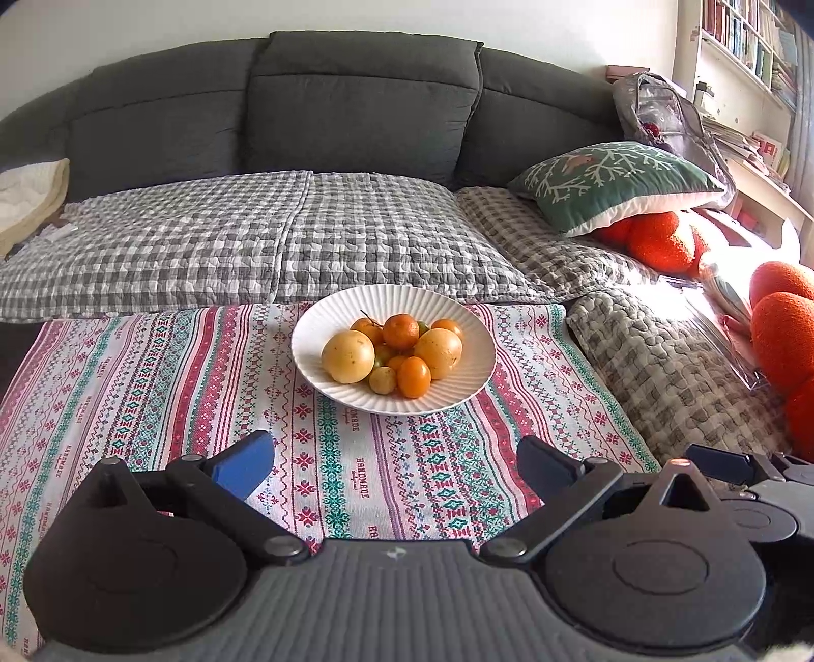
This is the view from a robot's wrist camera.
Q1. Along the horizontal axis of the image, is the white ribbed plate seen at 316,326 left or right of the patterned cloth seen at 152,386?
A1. right

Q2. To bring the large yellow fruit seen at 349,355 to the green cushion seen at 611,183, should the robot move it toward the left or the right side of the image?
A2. right

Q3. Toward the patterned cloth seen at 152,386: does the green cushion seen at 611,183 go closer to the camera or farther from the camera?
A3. closer

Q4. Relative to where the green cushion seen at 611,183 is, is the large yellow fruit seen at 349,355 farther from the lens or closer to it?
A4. closer

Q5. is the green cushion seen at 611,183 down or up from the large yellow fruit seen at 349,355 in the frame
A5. up

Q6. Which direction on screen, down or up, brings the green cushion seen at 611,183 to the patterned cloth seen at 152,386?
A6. down

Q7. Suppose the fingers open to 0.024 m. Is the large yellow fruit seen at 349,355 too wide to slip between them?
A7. Yes

